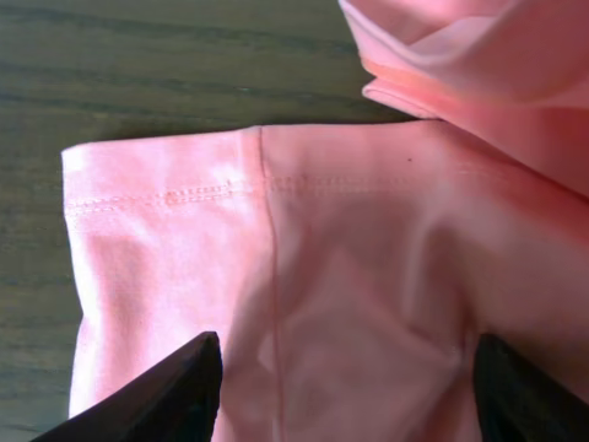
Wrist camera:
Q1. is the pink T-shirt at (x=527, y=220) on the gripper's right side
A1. yes

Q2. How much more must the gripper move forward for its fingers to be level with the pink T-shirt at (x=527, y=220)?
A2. approx. 19 millimeters

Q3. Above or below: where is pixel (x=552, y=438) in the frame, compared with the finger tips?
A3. below

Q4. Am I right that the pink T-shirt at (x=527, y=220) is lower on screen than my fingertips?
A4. no

